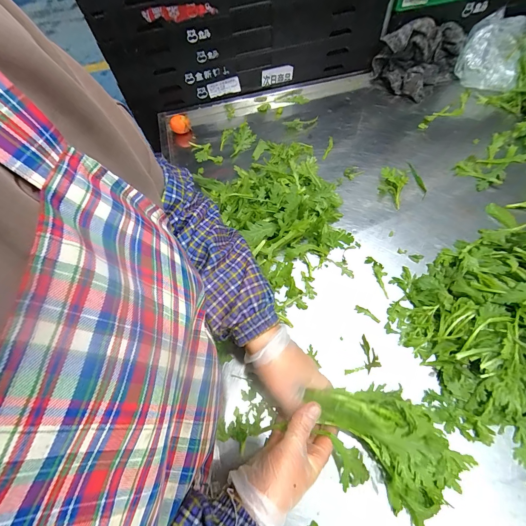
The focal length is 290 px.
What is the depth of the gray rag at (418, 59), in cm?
67.0
